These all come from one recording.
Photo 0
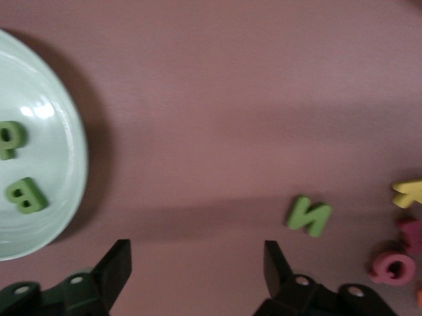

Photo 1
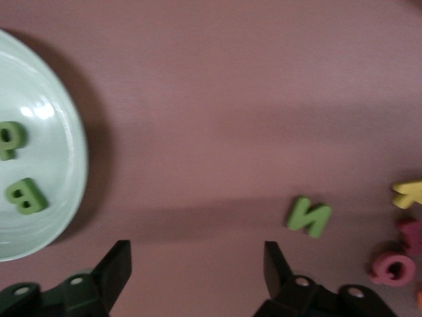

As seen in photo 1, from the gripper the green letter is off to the left.
